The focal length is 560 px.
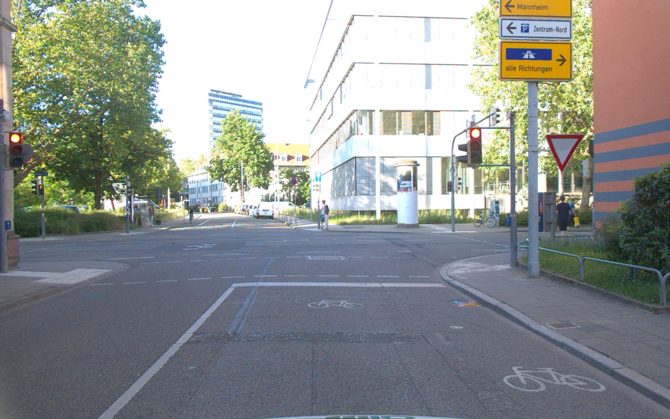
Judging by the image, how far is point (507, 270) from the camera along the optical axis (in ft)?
41.4

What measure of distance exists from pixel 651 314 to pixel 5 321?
9189 millimetres

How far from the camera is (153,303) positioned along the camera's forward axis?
9433 millimetres

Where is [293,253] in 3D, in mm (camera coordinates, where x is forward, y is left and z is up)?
(17813, 1496, -1434)

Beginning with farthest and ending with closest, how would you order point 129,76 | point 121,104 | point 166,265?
point 121,104, point 129,76, point 166,265

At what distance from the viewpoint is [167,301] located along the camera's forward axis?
9.61 meters

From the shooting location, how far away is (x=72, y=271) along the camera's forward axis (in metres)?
14.5

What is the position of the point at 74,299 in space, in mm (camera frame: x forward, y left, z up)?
(10339, 4878, -1631)

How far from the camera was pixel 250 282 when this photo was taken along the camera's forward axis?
37.4 feet

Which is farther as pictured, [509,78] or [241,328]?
[509,78]

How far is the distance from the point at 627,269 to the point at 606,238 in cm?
164

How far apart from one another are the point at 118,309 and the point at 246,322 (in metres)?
2.64

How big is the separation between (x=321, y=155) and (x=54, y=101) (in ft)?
144

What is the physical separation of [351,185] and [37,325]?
137ft

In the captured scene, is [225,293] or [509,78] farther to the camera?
[509,78]

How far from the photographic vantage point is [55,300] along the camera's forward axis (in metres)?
10.2

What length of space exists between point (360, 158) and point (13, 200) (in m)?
34.4

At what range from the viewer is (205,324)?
7.50 meters

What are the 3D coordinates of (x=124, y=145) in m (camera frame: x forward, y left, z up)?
(38.21, 14.63, 3.91)

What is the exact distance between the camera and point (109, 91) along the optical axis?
107ft

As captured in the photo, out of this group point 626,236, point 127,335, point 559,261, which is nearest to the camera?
point 127,335

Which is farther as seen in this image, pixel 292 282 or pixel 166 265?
pixel 166 265

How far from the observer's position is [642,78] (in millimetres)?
15102
